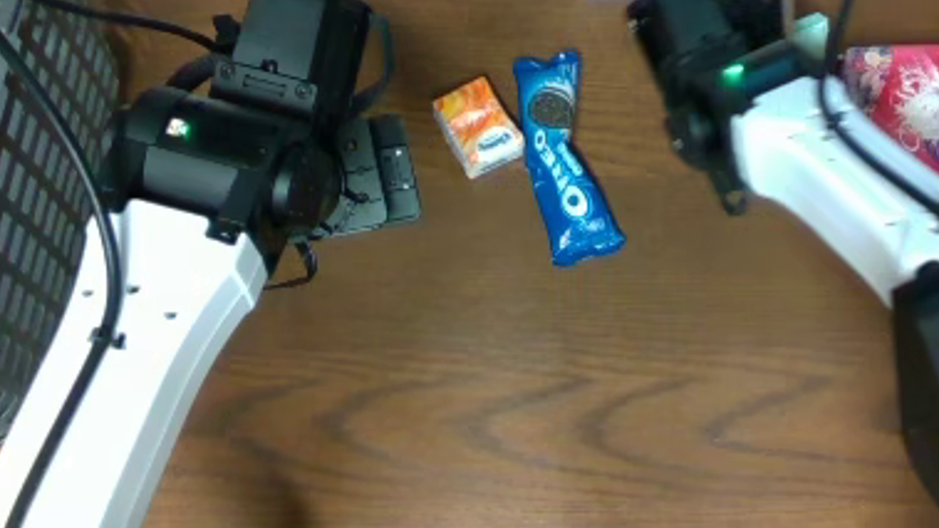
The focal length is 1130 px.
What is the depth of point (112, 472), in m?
0.42
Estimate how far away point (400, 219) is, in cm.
68.0
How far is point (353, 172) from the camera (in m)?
0.66
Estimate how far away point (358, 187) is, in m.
0.66
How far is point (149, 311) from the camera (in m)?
0.44
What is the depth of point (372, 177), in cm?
65.8
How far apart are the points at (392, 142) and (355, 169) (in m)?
0.04
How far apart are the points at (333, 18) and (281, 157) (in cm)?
10.0
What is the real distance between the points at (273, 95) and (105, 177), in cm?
9.5
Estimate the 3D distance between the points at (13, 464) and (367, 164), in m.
0.29
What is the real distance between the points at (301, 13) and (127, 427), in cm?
21.1
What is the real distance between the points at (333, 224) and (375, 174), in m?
0.04
